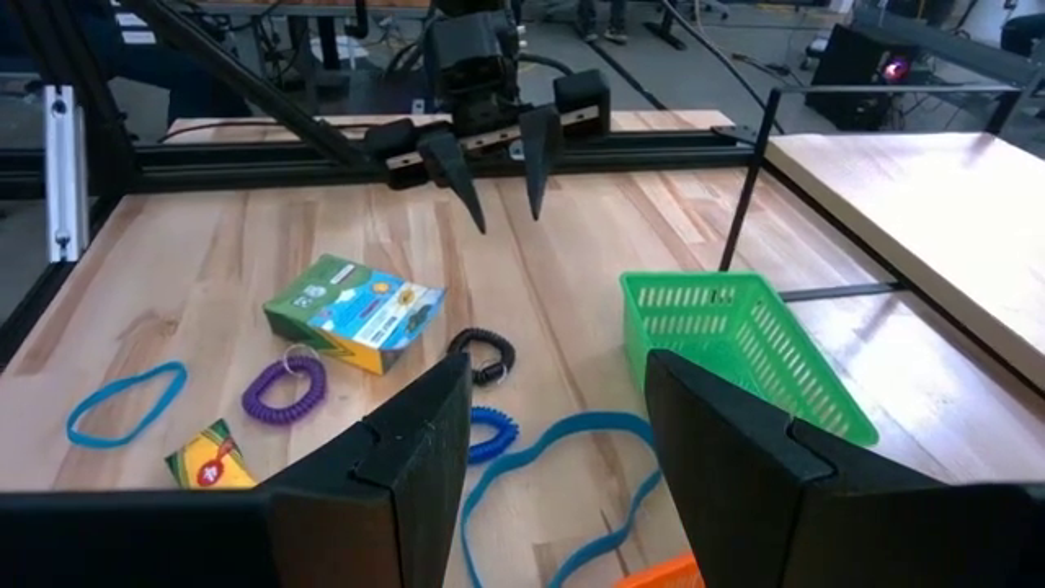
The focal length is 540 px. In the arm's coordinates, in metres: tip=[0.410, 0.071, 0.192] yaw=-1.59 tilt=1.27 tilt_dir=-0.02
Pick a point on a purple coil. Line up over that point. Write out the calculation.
Purple coil: at (288, 389)
Spot straight below the gripper: below the image
Gap right in the image: about -0.165 m
Gap up in the image: about 0.165 m
Image right, in the arm's axes = (cos(yaw), sin(yaw)) = (cos(-1.59), sin(-1.59)) = (-0.019, -1.000)
Image up, in the arm's axes = (-sin(yaw), cos(yaw)) = (1.000, -0.019)
Move = gap right * image right + gap up * image up = -0.165 * (-0.019, -1.000) + 0.165 * (1.000, -0.019) = (0.168, 0.162) m
New position = tip + move = (0.410, 0.071) + (0.168, 0.162) = (0.578, 0.233) m
Length of the move = sqrt(0.168^2 + 0.162^2) = 0.233 m
Already lined up (within 0.02 m)? 0.233 >= 0.02, so no
